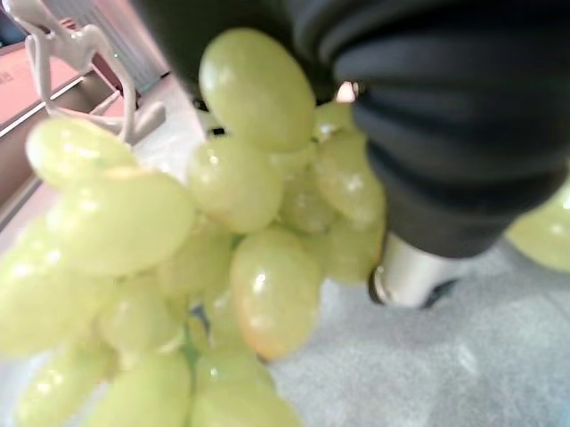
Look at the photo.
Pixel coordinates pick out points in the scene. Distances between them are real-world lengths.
distance between pixel 404,172 and pixel 304,300: 0.052 m
depth reading for pixel 404,172: 0.065 m
sensor-to-pixel 482,302 distance: 0.099 m
range pixel 191,369 to pixel 161,174: 0.068 m
estimated depth of pixel 297,134: 0.083 m
pixel 304,300 distance to camera: 0.093 m
